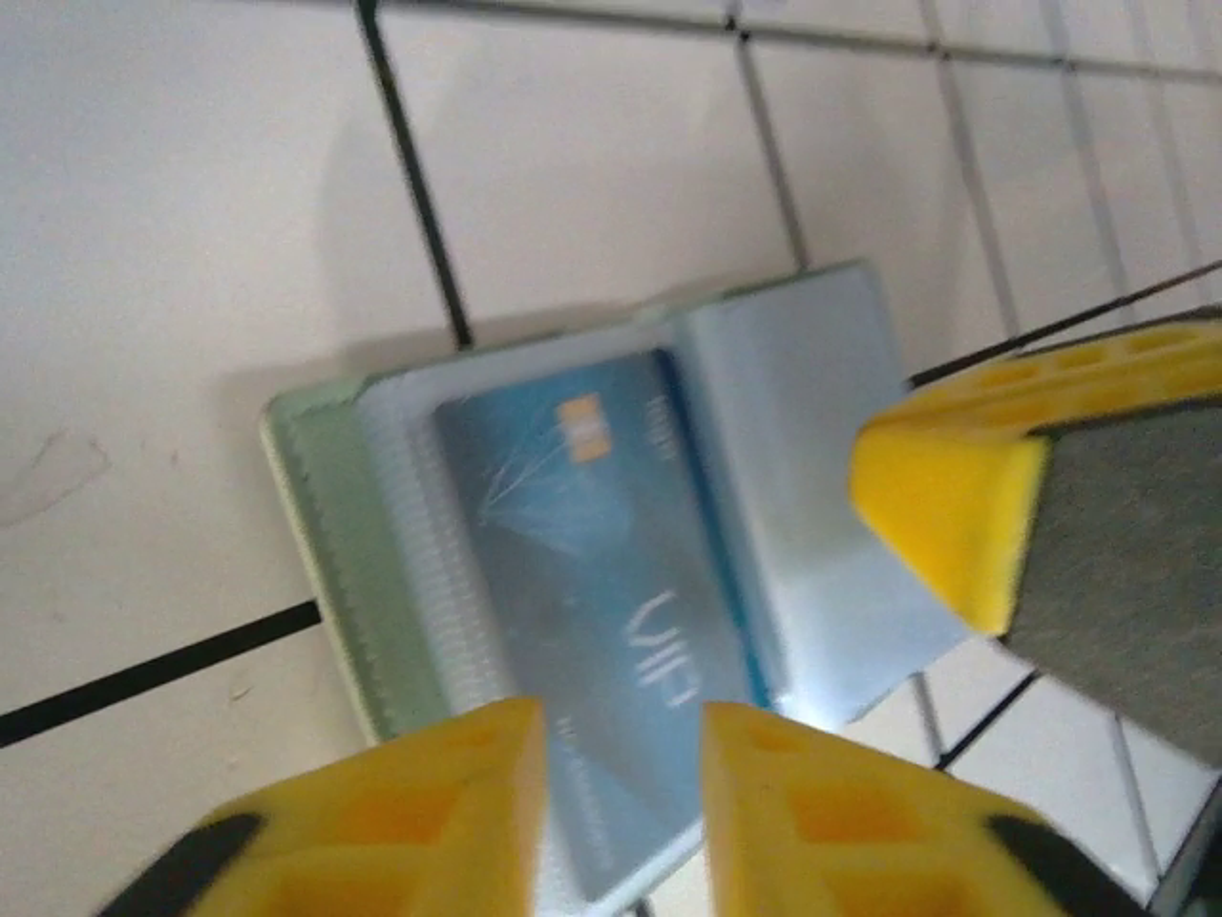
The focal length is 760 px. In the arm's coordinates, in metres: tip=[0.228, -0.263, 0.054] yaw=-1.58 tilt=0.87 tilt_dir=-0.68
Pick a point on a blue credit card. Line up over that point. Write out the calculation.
Blue credit card: pixel (573, 575)
Going straight down, the gripper lands at: (493, 708)
Offset right in the picture ≈ 0.014 m
Offset up in the picture ≈ 0.021 m
Picture right, in the arm's axes = (cos(yaw), sin(yaw)) = (cos(-1.58), sin(-1.58)) = (-0.009, -1.000)
Picture up, in the arm's axes = (-sin(yaw), cos(yaw)) = (1.000, -0.009)
Move = offset right × picture right + offset up × picture up = 0.014 × (-0.009, -1.000) + 0.021 × (1.000, -0.009) = (0.021, -0.014) m
Goal = tip + move = (0.228, -0.263) + (0.021, -0.014) = (0.249, -0.277) m
Length of the move = √(0.021² + (-0.014)²) = 0.025 m
Lined up before the move (within 0.02 m)? 0.025 ≥ 0.02, so no
